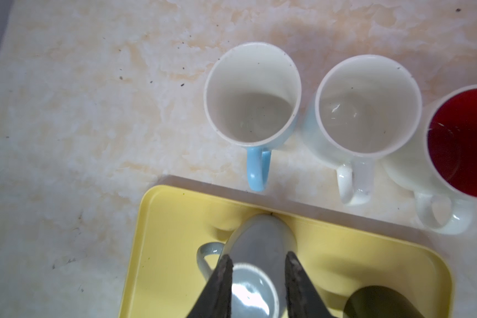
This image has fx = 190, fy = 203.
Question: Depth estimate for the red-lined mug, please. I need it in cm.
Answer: approx. 19.3 cm

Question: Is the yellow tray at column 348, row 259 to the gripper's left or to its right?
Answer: right

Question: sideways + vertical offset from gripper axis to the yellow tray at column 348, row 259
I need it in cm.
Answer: 10.5 cm to the right / 10.7 cm down

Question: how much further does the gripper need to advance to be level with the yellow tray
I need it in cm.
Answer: approx. 8.4 cm

